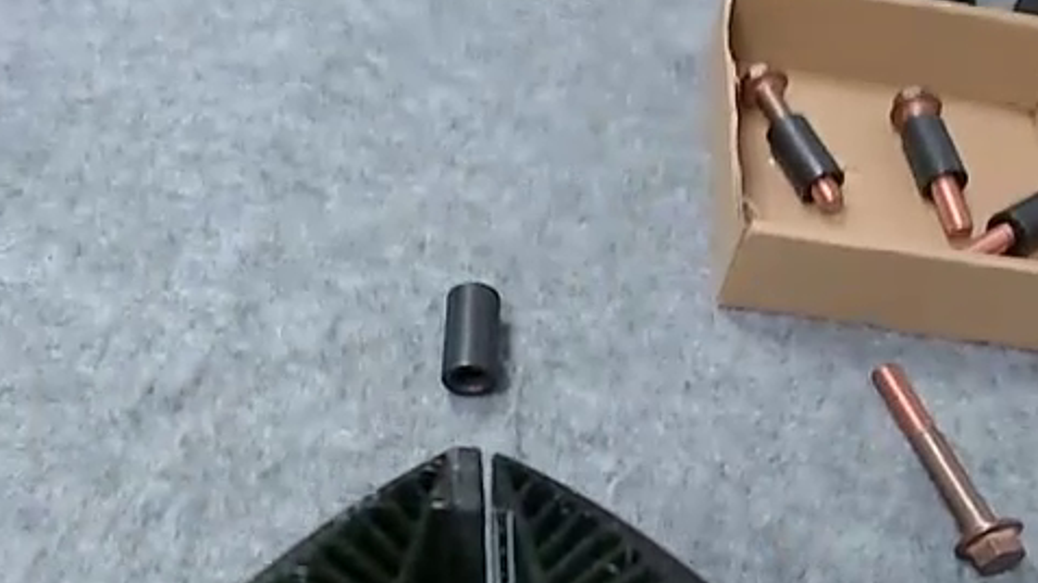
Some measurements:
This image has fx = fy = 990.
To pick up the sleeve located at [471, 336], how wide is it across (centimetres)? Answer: Roughly 1.9 centimetres.
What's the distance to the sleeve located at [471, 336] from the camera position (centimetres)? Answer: Roughly 31.4 centimetres.
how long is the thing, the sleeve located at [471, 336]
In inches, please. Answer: Roughly 1.5 inches.
